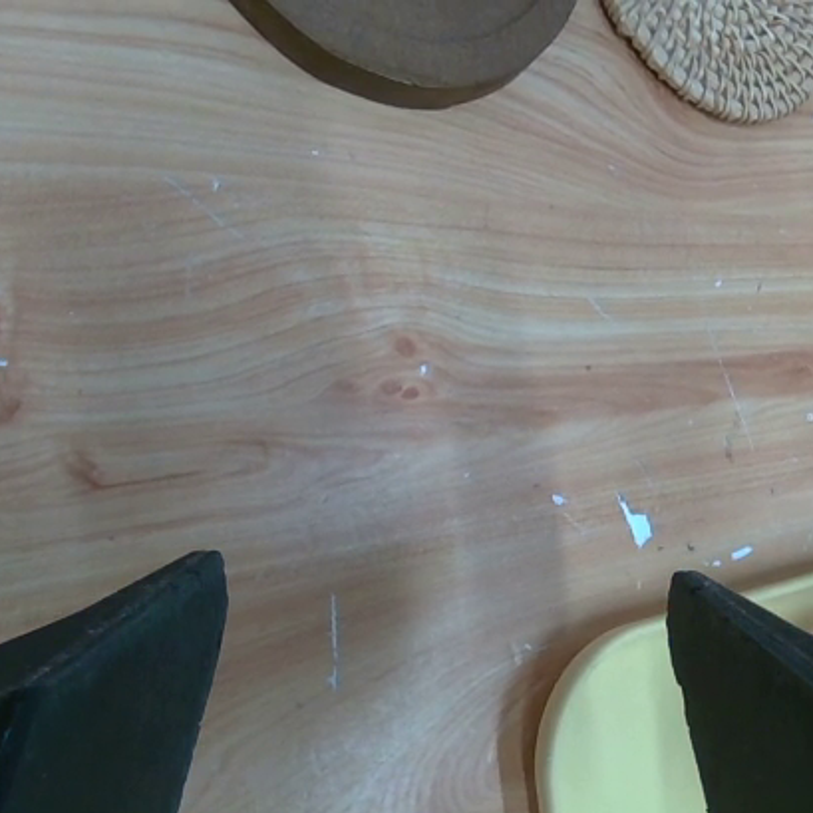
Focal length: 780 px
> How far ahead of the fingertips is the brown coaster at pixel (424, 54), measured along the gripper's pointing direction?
~11.6 cm
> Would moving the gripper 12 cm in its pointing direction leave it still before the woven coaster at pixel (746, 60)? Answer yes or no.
yes
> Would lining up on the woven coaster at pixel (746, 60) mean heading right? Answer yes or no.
yes
